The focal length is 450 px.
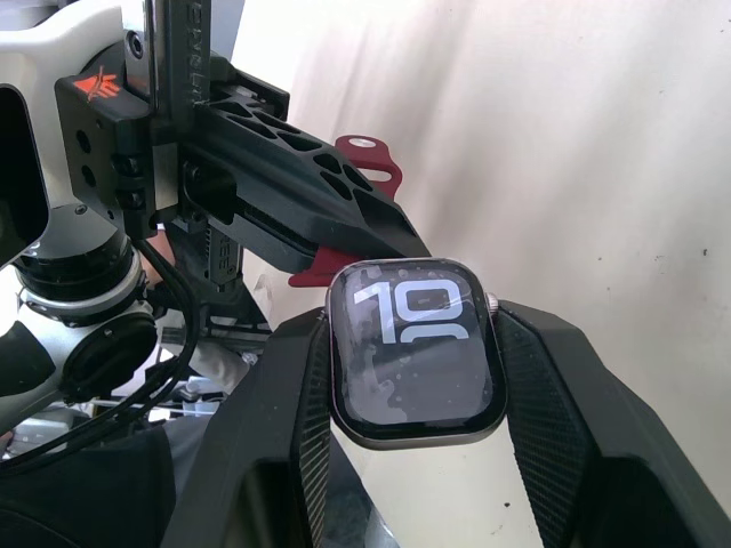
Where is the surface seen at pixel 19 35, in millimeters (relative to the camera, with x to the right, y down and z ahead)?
(-91, -62, 116)

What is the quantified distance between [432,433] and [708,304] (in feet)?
0.231

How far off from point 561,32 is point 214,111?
11.4 cm

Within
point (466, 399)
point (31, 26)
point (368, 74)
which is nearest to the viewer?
point (466, 399)

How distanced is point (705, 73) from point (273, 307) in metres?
0.276

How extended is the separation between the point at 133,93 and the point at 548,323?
112 millimetres

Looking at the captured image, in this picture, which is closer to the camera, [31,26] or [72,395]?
[31,26]

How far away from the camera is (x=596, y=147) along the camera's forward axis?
0.128 metres

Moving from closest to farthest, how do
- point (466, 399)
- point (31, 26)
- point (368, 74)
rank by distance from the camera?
point (466, 399) → point (31, 26) → point (368, 74)

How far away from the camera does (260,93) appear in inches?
5.85

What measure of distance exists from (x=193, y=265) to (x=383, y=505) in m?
0.125

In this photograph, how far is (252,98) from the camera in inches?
5.51

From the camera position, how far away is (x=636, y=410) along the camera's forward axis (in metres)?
0.061

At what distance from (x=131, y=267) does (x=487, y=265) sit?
0.669 ft

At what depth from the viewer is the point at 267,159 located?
108 mm

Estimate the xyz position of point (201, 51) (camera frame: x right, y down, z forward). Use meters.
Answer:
(-0.041, -0.055, 0.111)

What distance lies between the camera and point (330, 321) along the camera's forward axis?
0.096 m

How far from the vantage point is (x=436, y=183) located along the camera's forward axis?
187mm

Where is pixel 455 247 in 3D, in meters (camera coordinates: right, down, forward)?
(0.034, -0.009, 0.172)

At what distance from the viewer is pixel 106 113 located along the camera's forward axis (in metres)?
0.105

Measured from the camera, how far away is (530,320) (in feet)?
0.280

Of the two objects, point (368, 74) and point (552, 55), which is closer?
point (552, 55)
